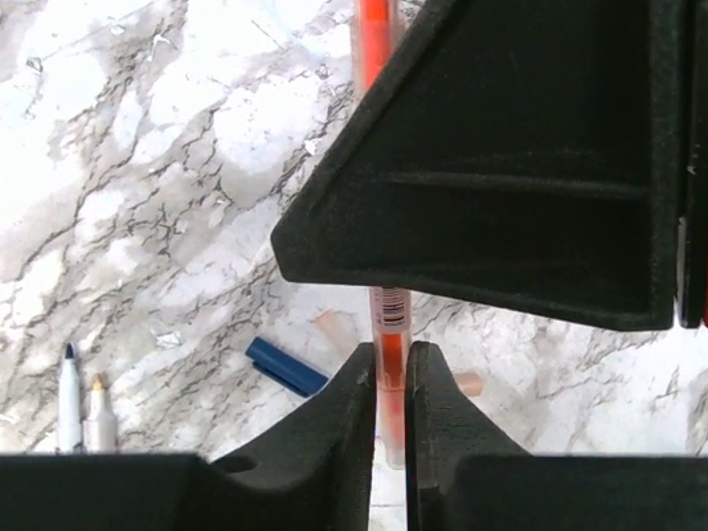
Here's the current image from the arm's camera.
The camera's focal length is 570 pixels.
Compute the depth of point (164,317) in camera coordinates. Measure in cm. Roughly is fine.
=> 29 centimetres.
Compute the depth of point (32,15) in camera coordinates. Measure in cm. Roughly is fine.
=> 30 centimetres.
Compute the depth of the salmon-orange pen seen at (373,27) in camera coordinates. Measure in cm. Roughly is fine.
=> 12 centimetres.
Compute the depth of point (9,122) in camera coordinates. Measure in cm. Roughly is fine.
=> 29 centimetres.
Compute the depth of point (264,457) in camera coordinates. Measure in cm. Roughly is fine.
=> 8 centimetres.
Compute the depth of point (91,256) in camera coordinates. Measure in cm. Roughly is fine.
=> 29 centimetres.
